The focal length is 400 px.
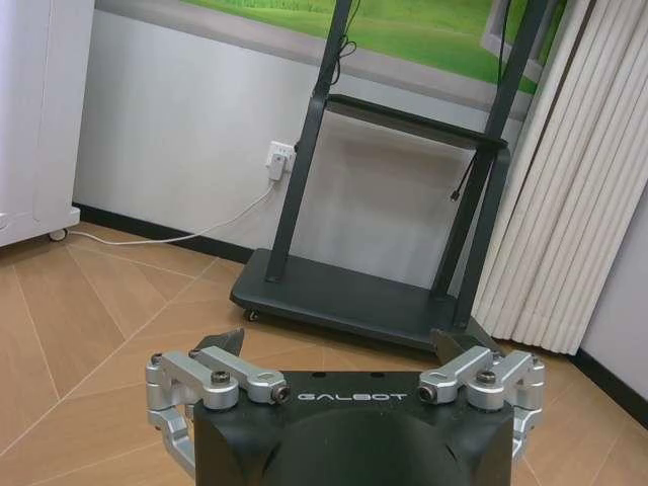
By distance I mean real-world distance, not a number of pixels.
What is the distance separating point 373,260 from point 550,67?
2.525ft

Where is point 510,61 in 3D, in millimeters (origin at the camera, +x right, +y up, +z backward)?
(541, 522, -1110)

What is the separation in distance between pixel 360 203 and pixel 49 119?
89.4 cm

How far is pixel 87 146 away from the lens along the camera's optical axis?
133.6 centimetres

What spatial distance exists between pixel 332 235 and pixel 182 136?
0.600 m

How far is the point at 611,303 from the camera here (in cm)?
118.9

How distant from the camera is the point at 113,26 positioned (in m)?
1.243

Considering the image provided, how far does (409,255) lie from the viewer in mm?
1366

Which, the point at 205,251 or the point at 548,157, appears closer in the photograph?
the point at 548,157

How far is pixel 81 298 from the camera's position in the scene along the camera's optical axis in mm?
896

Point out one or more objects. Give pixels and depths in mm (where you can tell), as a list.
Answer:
- white cable [192,236]
- curtain [576,203]: 1149 mm

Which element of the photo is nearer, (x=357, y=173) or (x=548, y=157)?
(x=548, y=157)

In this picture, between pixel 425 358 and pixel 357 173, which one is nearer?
pixel 425 358

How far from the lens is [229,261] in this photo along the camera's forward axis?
4.526 feet

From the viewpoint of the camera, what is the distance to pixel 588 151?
111.9 centimetres

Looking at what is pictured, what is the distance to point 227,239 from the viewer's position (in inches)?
54.58

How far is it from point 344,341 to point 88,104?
1.129 metres

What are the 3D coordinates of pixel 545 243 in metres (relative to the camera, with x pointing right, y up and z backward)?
(0.680, 0.007, -1.185)
